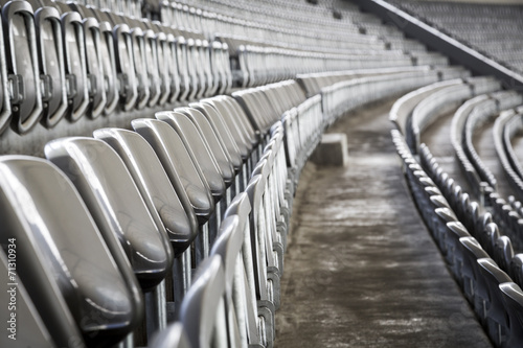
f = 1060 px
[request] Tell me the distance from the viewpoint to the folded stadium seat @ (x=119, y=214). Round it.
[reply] approx. 8 feet
